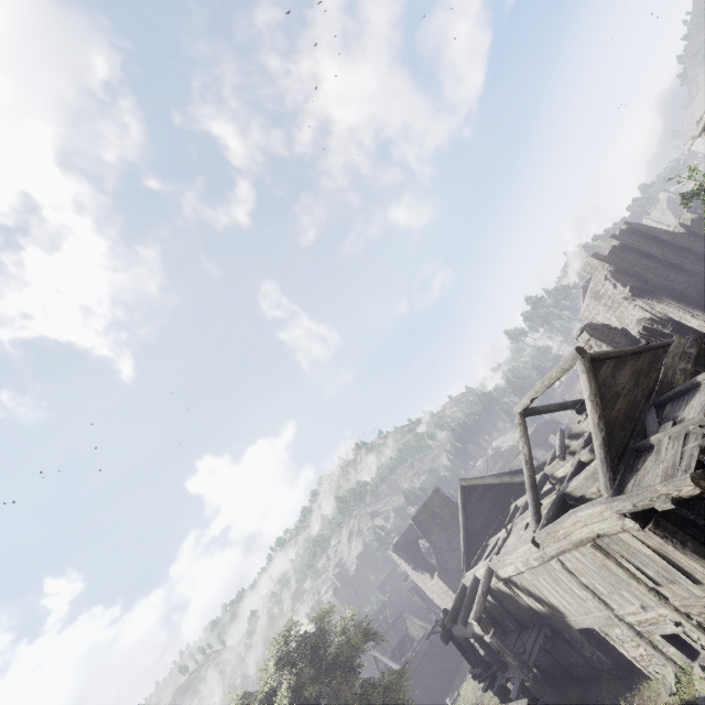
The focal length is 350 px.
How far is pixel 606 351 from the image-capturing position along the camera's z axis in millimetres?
13062

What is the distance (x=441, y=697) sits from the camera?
100ft

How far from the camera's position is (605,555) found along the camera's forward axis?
10.7m

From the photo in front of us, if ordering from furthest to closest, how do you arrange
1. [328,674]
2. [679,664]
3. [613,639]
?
1. [328,674]
2. [613,639]
3. [679,664]

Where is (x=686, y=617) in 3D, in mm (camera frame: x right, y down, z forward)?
(9173, 7269, 9672)

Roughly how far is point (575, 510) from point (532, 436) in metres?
45.5

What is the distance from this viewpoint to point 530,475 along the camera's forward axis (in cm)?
1476

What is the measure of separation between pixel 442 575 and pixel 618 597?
64.0 ft

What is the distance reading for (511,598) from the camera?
16.6 metres

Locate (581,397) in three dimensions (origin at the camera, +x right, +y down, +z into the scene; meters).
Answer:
(26.59, 5.19, 41.00)

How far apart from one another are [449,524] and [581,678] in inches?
596

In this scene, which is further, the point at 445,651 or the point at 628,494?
the point at 445,651

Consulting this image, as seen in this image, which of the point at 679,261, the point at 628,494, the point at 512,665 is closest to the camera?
the point at 628,494

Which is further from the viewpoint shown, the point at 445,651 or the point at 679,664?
the point at 445,651

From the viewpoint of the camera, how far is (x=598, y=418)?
36.9 feet

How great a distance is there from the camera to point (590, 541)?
10.9m

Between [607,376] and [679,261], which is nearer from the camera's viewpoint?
[607,376]

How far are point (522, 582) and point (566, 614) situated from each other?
1.76 metres

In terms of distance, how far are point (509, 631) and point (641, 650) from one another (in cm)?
853

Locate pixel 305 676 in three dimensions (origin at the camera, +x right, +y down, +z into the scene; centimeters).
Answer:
(-246, 1703, 1850)

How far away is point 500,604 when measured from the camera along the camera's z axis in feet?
57.9

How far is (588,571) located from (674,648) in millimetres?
2649

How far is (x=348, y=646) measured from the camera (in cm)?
1956
